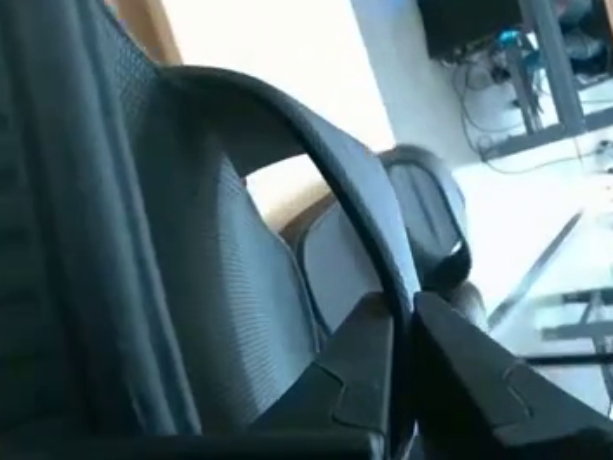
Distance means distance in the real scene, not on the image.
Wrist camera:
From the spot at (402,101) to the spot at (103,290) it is 2.5 m.
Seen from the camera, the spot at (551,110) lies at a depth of 3.1 m.
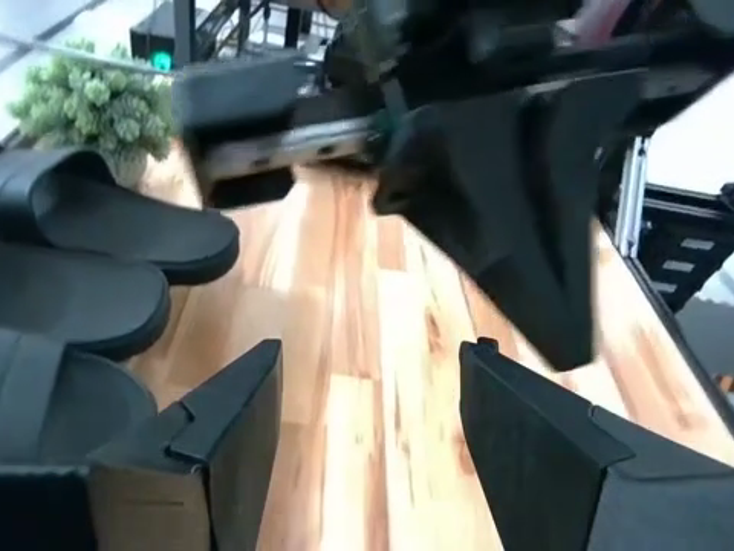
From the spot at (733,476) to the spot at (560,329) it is 0.1 m.
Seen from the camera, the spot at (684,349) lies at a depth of 0.5 m.
